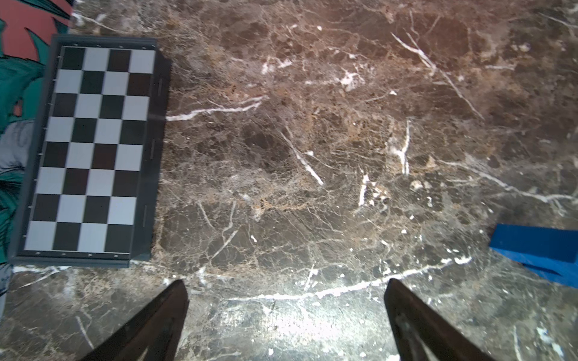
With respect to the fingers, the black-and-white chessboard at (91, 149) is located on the left.
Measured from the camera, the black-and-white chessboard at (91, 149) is 9 inches away.
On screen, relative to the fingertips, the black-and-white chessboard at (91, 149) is higher.
